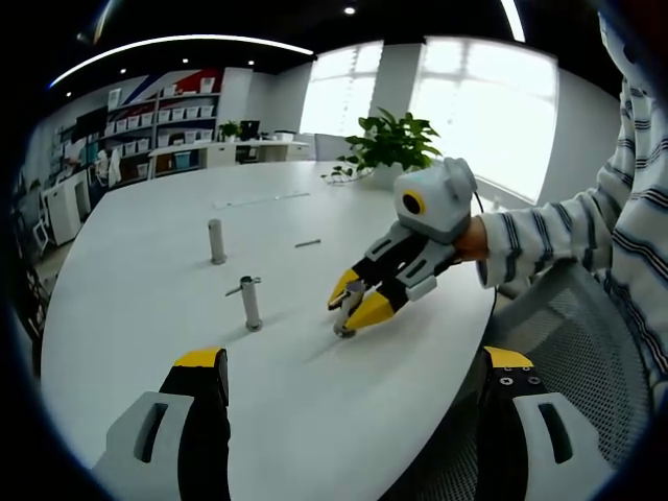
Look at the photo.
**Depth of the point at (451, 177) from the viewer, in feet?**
Approx. 0.6 ft

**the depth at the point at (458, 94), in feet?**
Approx. 5.9 ft

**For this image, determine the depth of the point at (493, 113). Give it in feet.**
Approx. 5.3 ft

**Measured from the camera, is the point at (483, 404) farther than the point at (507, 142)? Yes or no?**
No

